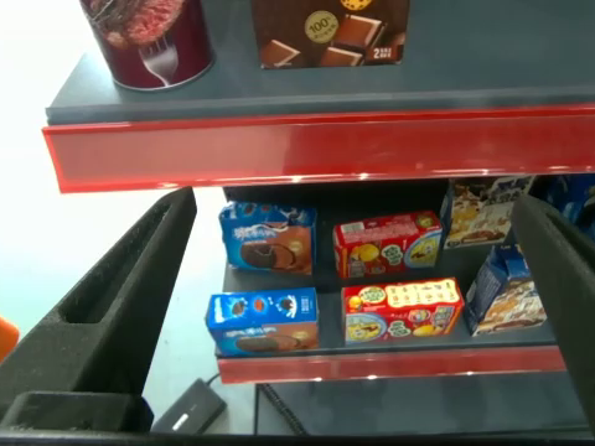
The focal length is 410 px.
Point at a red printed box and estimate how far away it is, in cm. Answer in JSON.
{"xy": [388, 245], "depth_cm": 58.1}
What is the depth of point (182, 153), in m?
0.245
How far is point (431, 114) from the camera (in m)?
0.237
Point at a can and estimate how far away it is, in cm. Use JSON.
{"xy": [151, 32], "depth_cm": 22.6}
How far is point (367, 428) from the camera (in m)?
0.868
